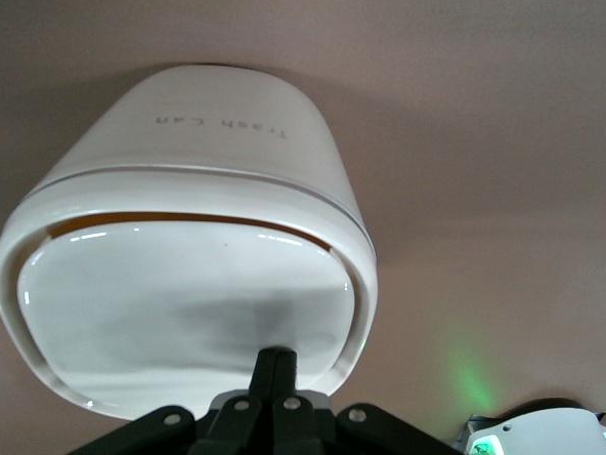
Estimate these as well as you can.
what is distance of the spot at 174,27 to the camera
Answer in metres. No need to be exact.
0.20
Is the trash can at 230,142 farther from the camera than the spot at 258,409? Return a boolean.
true
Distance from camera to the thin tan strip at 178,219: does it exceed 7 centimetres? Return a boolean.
true
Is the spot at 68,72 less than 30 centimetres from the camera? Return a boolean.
true
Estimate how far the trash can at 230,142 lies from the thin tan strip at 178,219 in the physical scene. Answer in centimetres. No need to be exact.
3
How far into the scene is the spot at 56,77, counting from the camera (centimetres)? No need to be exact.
21
